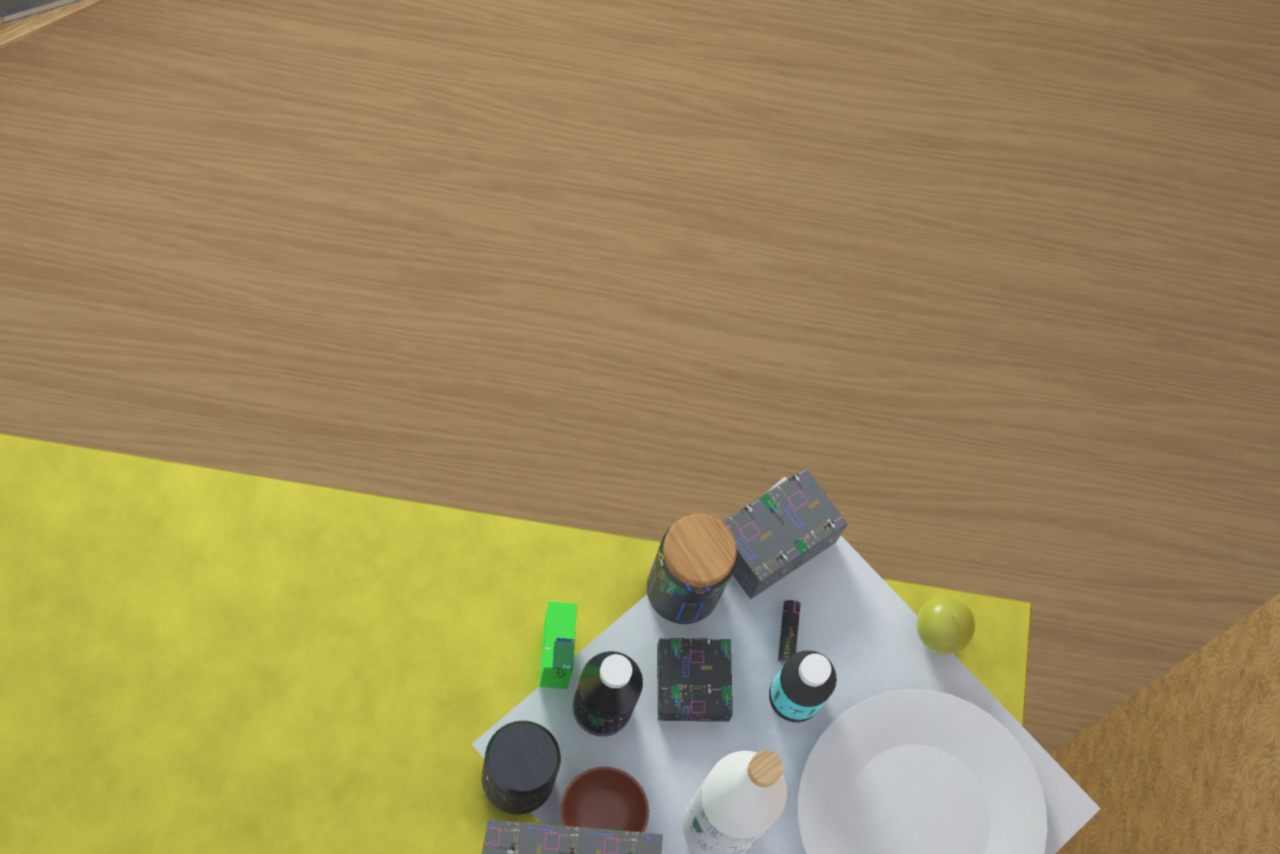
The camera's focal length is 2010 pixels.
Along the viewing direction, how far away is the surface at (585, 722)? 205 cm.
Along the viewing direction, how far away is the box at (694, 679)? 208 cm.
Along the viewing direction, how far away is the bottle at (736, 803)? 185 cm.
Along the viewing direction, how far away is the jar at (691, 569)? 200 cm.
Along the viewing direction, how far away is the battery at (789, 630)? 212 cm.
